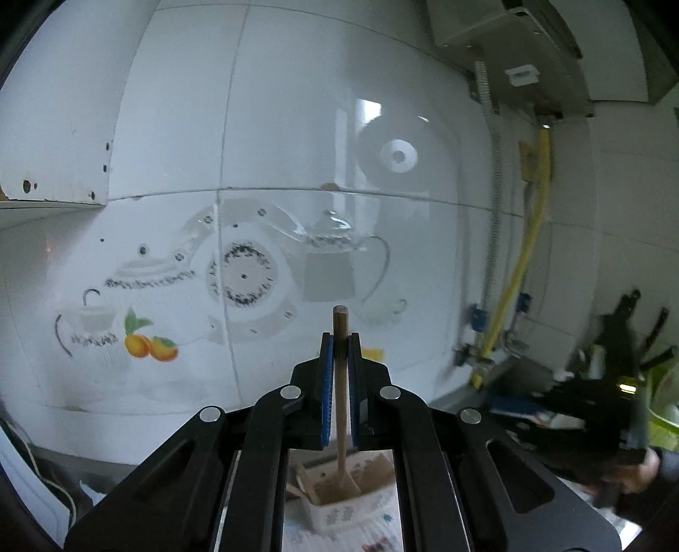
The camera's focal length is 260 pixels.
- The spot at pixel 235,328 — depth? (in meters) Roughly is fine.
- approximately 0.26 m
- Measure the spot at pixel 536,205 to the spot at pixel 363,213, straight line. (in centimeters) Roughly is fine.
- approximately 30 cm
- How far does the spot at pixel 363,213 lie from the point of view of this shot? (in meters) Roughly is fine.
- approximately 0.29 m
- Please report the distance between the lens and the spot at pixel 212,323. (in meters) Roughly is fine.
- approximately 0.24 m
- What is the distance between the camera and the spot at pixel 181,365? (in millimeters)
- approximately 235 mm
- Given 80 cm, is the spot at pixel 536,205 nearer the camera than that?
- yes
